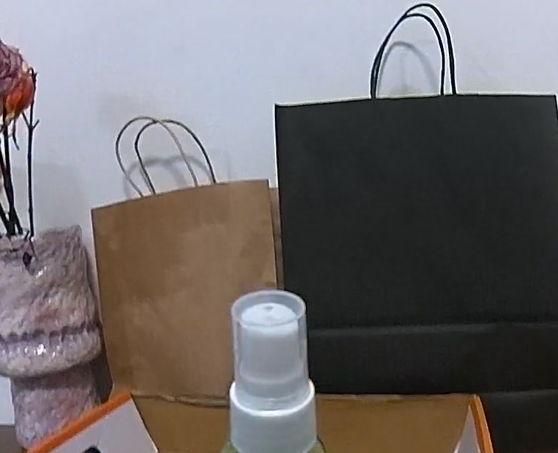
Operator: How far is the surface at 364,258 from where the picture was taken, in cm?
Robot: ~47.1 cm
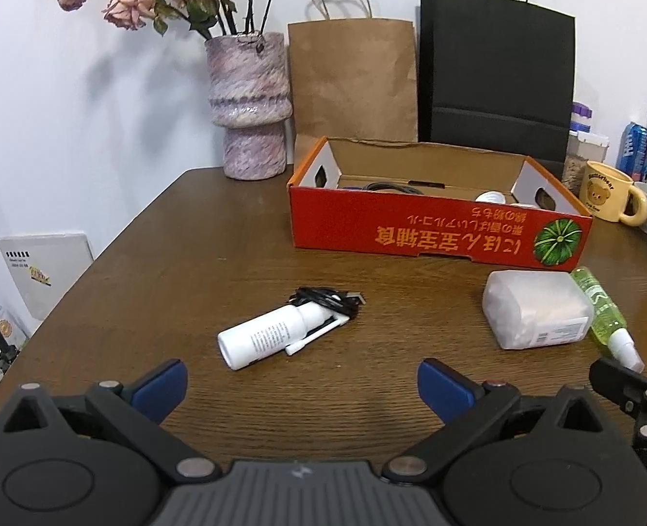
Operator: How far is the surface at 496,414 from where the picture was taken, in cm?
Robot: ~7.7 cm
